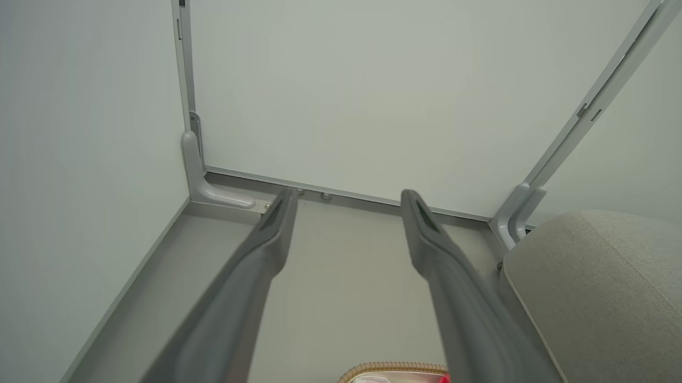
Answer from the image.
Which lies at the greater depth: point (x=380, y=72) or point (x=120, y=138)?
Point (x=380, y=72)
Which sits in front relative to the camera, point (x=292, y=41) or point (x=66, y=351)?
Point (x=66, y=351)
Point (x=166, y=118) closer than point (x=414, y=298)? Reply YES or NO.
YES
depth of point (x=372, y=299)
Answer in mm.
658 mm
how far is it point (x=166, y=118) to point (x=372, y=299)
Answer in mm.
614 mm
